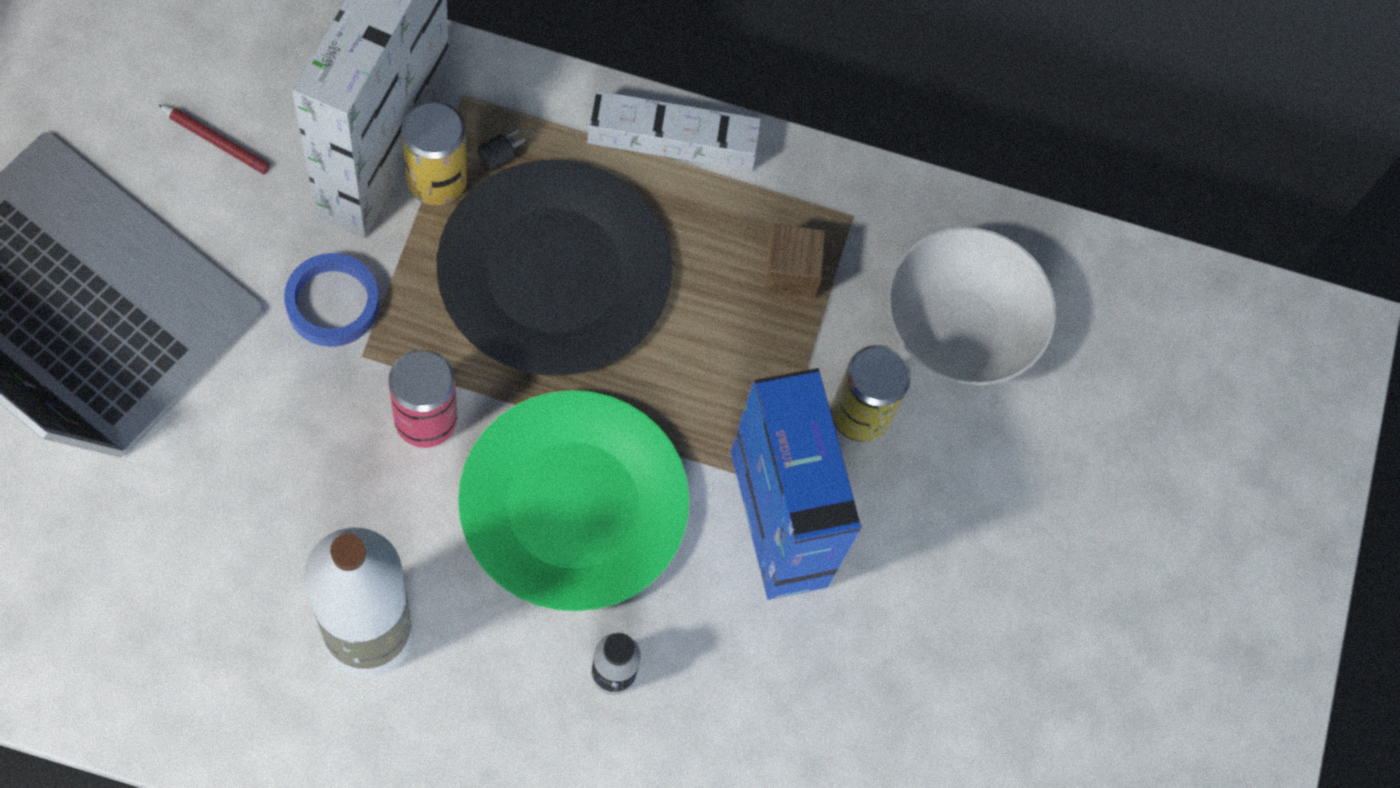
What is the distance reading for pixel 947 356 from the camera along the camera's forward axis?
226.5 centimetres

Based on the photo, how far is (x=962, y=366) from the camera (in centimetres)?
225.8

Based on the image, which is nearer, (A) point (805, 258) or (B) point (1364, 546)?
(A) point (805, 258)

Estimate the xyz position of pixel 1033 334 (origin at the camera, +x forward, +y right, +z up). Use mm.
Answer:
(2259, 360, 64)

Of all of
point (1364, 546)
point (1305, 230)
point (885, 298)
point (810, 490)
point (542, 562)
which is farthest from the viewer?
point (1364, 546)

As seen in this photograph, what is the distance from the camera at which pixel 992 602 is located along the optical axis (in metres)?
2.179

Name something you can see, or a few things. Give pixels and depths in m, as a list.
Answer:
- can [423, 398]: 2.071 m

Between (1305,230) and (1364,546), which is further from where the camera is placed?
(1364,546)

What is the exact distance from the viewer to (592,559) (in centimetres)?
215.0

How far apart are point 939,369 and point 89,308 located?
2.947ft

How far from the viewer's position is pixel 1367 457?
7.459ft

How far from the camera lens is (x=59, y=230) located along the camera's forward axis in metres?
2.216

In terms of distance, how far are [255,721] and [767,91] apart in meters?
1.202

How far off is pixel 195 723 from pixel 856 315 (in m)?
0.813

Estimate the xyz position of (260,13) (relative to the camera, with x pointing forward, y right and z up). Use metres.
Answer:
(2.340, -0.492, 0.426)

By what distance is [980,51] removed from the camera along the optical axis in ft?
8.589

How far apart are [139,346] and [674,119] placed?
2.035 ft

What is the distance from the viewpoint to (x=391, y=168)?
2238 millimetres
